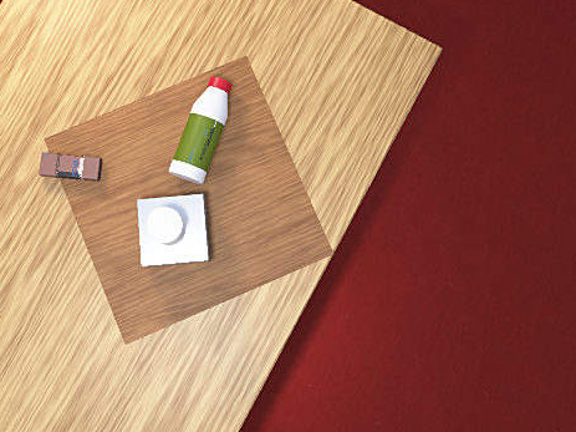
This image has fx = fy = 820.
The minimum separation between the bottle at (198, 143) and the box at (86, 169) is 8.7 cm.
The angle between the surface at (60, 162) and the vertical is 90°.
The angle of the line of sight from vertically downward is 6°.
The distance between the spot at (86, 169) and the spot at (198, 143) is 14.6 cm.
